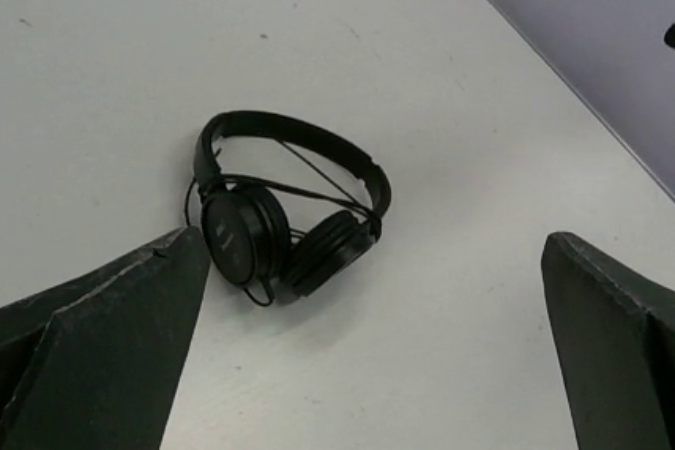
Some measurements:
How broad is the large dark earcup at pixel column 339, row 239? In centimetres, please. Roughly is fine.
3 cm
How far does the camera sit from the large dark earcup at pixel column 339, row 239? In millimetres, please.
425 mm
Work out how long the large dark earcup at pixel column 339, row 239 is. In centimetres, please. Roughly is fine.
7 cm
